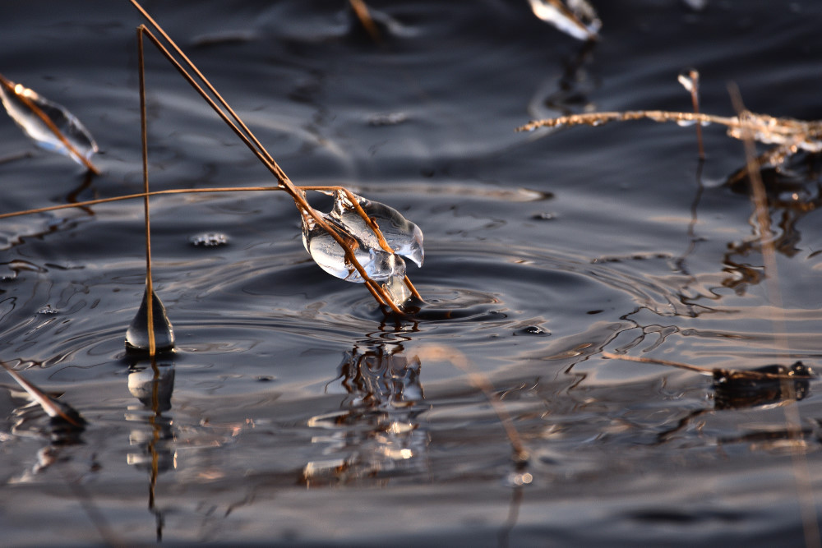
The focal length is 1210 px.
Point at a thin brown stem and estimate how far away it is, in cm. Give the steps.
Position in the image: (145, 186)
Opposite edges: (137, 29), (152, 356)
Size in pixels = sqrt((152 - 137)^2 + (356 - 29)^2) = 327 px
True size: about 10.4 cm
Distance = focal length * true size / size in pixels = 1210 * 10.4 / 327 = 38.5 cm
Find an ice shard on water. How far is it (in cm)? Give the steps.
Position in the image: (143, 327)
Opposite edges: (147, 351), (153, 292)
Size in pixels = sqrt((153 - 147)^2 + (351 - 292)^2) = 59 px
True size: about 1.9 cm
Distance = focal length * true size / size in pixels = 1210 * 1.9 / 59 = 39.0 cm
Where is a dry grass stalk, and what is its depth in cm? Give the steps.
Position in the image: (708, 370)
Opposite edges: (601, 355), (795, 379)
Size in pixels = sqrt((795 - 601)^2 + (379 - 355)^2) = 195 px
True size: about 5.9 cm
Distance = focal length * true size / size in pixels = 1210 * 5.9 / 195 = 36.6 cm
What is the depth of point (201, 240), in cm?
47.9
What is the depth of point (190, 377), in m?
0.384
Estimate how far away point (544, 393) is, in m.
0.373
